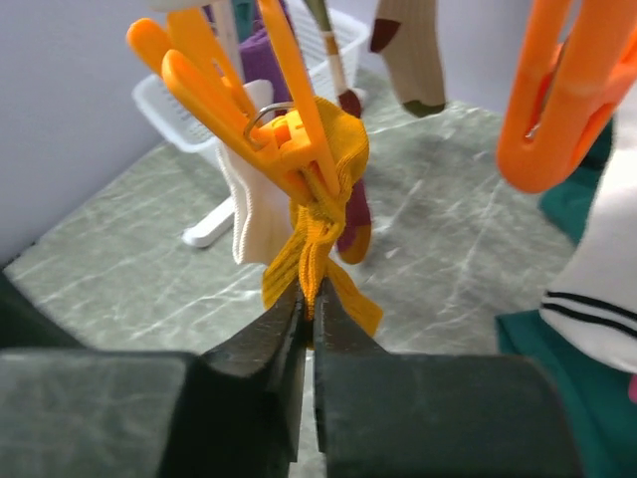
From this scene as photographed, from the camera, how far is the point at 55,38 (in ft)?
1.94

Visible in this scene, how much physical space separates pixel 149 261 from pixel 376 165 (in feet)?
1.20

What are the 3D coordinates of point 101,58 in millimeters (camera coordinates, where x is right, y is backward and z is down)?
(-376, -647, -298)

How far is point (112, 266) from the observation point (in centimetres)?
59.1

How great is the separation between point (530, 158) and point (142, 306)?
0.55 meters

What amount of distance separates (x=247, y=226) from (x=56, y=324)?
0.452 ft

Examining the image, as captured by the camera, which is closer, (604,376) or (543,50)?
(543,50)

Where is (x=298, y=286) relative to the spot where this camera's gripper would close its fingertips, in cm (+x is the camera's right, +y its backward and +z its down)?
(-0.4, 2.0, -0.2)

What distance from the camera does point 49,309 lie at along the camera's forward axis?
22.53 inches

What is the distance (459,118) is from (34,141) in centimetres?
68.6

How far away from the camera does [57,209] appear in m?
0.71

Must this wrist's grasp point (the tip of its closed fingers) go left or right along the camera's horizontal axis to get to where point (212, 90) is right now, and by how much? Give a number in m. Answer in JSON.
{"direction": "left", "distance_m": 0.021}

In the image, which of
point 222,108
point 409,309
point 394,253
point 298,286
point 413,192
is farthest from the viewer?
point 413,192

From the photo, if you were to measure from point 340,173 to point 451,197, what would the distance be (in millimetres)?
428

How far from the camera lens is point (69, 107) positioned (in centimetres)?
64.7

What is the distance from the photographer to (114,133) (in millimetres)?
719

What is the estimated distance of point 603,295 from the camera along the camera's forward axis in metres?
0.16

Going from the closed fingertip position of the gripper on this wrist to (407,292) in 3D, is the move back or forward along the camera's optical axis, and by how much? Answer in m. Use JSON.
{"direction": "forward", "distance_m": 0.310}

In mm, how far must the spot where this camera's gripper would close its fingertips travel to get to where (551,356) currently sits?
320

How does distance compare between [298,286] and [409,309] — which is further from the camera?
[409,309]

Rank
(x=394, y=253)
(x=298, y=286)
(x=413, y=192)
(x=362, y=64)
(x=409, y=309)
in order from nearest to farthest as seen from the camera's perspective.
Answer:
(x=298, y=286) → (x=409, y=309) → (x=394, y=253) → (x=413, y=192) → (x=362, y=64)

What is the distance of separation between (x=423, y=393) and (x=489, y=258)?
0.47 m

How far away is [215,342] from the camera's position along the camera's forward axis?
479 millimetres

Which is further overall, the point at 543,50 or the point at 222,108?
the point at 222,108

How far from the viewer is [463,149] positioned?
0.56 meters

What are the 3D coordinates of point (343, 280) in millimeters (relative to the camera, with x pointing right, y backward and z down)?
(7, -147, 16)

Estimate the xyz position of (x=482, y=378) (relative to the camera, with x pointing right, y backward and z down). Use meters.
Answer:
(0.013, -0.032, 0.012)
